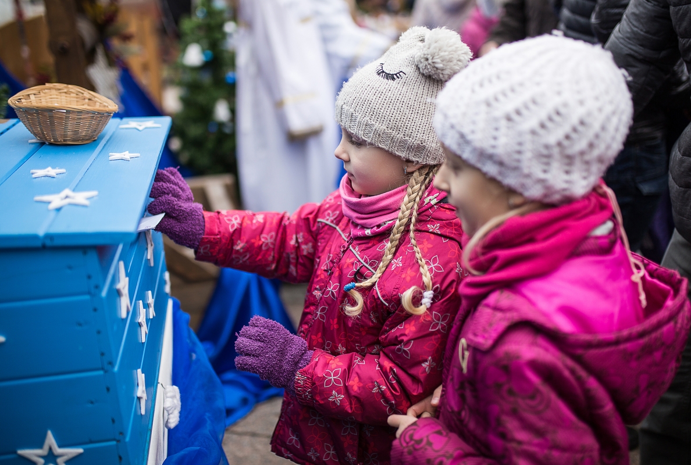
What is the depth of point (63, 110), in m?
1.512
